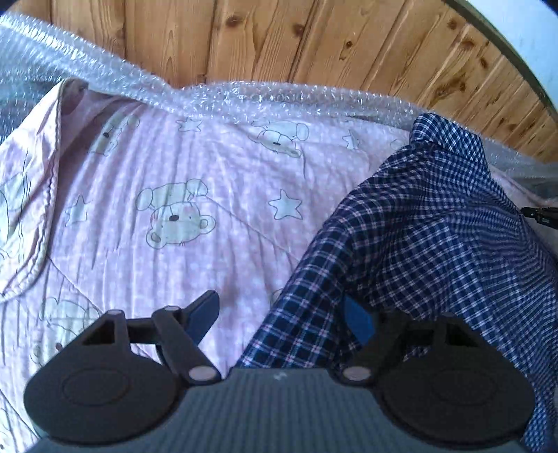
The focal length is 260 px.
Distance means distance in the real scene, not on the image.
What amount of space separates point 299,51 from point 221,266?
21.8 cm

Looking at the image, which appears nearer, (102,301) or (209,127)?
(102,301)

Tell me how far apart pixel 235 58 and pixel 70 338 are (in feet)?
0.890

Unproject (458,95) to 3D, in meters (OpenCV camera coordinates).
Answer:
(0.250, -0.207, 0.260)

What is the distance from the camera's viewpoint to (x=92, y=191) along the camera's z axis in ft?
0.527

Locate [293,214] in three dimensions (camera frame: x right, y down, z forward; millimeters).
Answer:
(9, -21, 199)

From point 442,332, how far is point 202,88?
260mm

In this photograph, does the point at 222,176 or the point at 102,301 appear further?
the point at 222,176

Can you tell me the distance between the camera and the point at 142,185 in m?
0.175

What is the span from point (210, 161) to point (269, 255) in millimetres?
93

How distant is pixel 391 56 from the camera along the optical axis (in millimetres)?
215

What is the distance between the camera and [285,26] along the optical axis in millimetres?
180

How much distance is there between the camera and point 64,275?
0.129m

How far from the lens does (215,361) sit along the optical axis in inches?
5.47

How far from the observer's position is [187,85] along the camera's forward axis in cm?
21.5

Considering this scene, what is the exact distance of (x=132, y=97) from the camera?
17.9 centimetres

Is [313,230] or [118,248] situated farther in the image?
[313,230]

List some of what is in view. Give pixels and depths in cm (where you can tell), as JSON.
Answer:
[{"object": "blue checked shirt", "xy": [419, 237]}, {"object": "pink blanket", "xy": [209, 167], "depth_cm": 19.9}]
